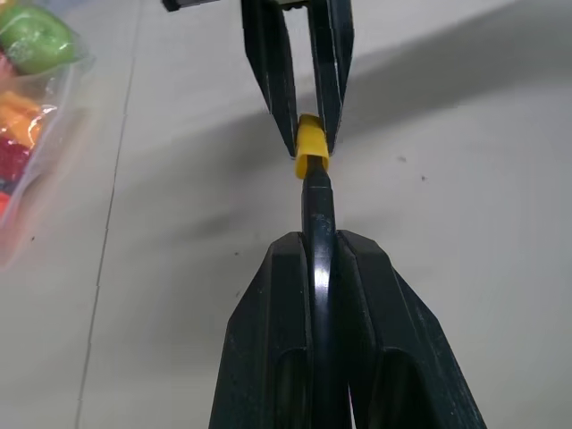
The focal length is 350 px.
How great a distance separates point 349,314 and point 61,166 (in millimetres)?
349

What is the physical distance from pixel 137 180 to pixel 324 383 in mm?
258

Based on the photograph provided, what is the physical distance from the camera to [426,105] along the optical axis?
0.227 m

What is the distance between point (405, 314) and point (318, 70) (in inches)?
3.49

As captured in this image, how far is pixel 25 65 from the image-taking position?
37.9cm

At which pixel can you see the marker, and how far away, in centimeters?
(317, 210), 9.4 centimeters

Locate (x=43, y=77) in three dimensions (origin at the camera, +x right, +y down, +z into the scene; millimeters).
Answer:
(-272, -156, 391)

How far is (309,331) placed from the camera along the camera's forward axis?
60 mm

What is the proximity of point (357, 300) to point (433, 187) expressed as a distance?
150 mm

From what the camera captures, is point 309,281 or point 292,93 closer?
point 309,281

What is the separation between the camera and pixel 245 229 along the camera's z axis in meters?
0.223

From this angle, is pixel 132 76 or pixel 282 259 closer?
pixel 282 259

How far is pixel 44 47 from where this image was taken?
1.250ft

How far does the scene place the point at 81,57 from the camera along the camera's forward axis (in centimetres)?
41.3

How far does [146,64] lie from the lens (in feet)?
1.232

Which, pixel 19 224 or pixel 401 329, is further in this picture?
pixel 19 224

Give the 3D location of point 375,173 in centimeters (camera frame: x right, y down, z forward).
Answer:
(5.4, -2.5, 21.2)

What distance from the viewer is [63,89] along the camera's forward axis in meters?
0.398
